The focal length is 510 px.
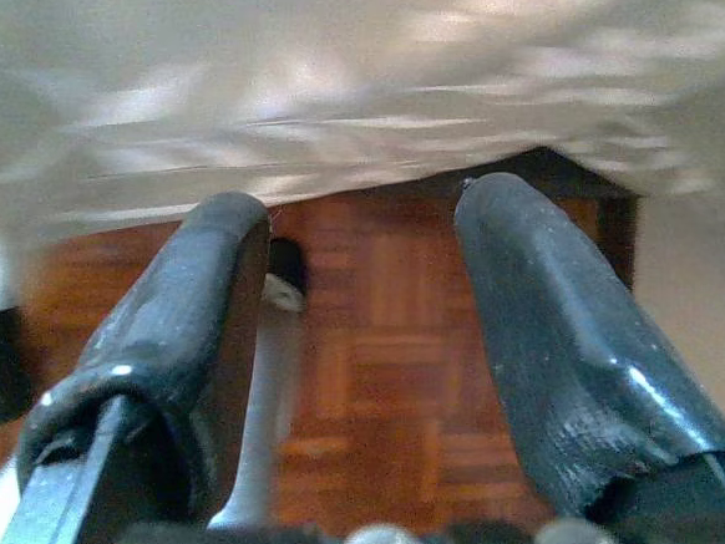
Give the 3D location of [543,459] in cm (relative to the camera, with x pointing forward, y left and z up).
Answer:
(6.6, -2.3, -2.4)

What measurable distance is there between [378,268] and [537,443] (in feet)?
2.190

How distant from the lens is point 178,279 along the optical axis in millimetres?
63

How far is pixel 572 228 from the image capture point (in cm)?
7.2

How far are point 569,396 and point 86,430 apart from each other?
57 mm

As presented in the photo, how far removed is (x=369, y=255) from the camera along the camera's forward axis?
730 millimetres

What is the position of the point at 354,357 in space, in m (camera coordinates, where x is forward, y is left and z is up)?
(0.743, 0.014, -0.127)

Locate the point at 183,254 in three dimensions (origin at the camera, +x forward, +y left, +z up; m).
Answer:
(0.067, 0.025, 0.002)

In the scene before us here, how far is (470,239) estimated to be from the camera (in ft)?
0.305

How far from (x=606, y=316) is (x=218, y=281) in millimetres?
48

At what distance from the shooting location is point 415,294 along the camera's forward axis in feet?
2.438

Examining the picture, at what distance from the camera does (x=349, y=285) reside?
2.400ft

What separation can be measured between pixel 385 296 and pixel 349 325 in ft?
0.223

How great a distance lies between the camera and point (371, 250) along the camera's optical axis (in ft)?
2.394

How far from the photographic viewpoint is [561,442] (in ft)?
0.203

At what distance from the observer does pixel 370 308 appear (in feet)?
2.422

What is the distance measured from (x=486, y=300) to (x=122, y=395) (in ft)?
0.187
